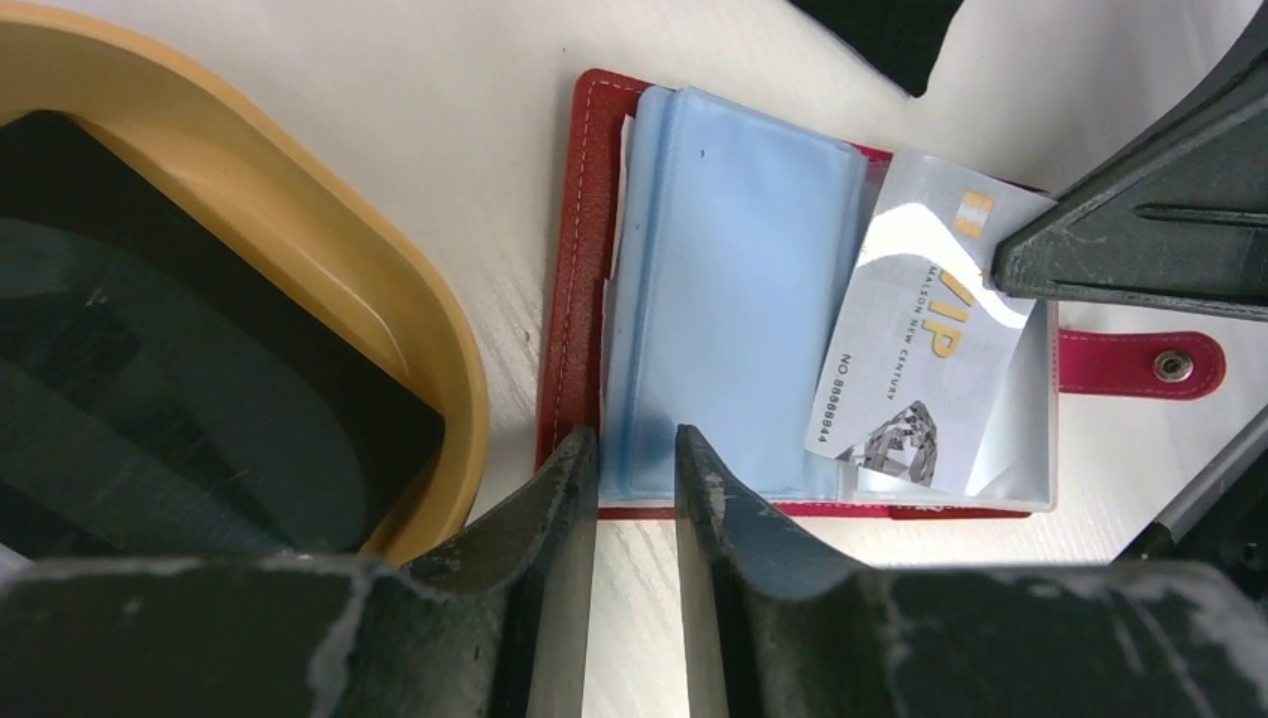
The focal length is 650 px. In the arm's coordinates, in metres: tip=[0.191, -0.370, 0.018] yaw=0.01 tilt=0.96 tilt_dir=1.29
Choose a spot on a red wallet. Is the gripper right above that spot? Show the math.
Red wallet: at (1111, 365)
Going straight down, the gripper lands at: (635, 441)
Gap right in the picture: about 0.155 m
Gap up in the picture: about 0.016 m
Picture right, in the arm's axes = (cos(yaw), sin(yaw)) = (cos(0.01), sin(0.01)) = (1.000, 0.010)
Picture up, in the arm's axes = (-sin(yaw), cos(yaw)) = (-0.010, 1.000)
Move = gap right * picture right + gap up * picture up = 0.155 * (1.000, 0.010) + 0.016 * (-0.010, 1.000) = (0.155, 0.018) m
New position = tip + move = (0.191, -0.370) + (0.155, 0.018) = (0.346, -0.352) m
Length of the move = sqrt(0.155^2 + 0.018^2) = 0.156 m
Lined up (within 0.02 m)? 0.156 >= 0.02, so no
